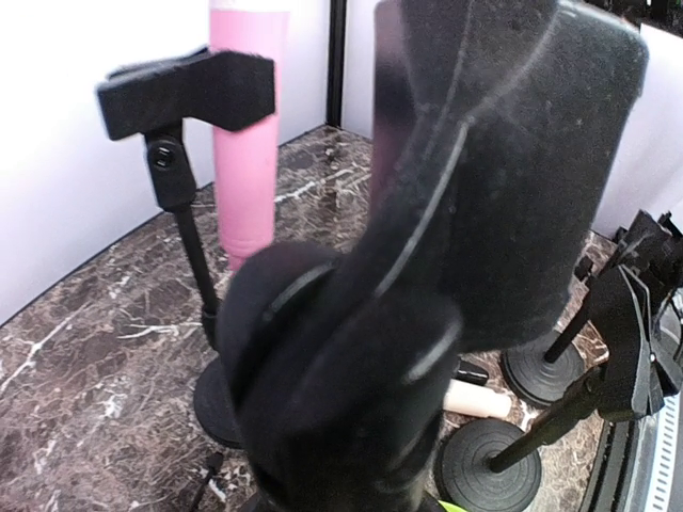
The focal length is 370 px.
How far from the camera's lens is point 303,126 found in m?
0.834

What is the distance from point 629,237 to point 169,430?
0.470m

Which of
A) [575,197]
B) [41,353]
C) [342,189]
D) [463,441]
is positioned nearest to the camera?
[575,197]

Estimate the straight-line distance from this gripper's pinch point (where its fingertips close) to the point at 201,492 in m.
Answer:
0.269

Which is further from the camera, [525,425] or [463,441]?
[525,425]

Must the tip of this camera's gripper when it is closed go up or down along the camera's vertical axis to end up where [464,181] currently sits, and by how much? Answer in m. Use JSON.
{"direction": "up", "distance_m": 0.065}

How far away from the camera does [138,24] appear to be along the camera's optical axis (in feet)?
1.327

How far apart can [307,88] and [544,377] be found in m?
0.739

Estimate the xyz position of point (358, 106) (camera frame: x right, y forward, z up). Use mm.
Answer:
(63, 853, 374)

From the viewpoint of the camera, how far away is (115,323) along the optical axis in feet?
1.324

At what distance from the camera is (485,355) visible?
39.0 centimetres

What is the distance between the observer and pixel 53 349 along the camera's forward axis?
0.364m

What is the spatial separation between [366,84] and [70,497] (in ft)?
3.034

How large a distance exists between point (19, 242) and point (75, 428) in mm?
285

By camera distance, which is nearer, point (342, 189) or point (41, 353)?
point (41, 353)

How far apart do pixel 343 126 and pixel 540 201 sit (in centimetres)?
92.3

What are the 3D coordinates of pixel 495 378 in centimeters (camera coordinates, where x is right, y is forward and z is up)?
(18.2, 36.7, -13.5)

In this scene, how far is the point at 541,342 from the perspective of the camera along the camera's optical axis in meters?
0.375

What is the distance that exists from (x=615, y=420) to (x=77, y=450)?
1.467 feet

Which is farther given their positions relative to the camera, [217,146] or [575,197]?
[217,146]

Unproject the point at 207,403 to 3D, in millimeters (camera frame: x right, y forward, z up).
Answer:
(-121, 322, -142)

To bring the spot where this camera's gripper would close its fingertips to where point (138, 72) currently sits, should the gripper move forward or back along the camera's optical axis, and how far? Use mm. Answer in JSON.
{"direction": "forward", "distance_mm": 33}

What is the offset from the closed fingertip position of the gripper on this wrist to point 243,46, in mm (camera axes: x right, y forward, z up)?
(-38, 34, 138)

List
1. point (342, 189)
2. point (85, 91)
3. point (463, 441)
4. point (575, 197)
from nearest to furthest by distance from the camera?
point (575, 197) < point (463, 441) < point (85, 91) < point (342, 189)

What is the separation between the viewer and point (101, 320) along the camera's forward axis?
1.326ft

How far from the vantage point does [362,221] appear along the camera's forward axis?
1.867 feet

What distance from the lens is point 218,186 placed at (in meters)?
0.176
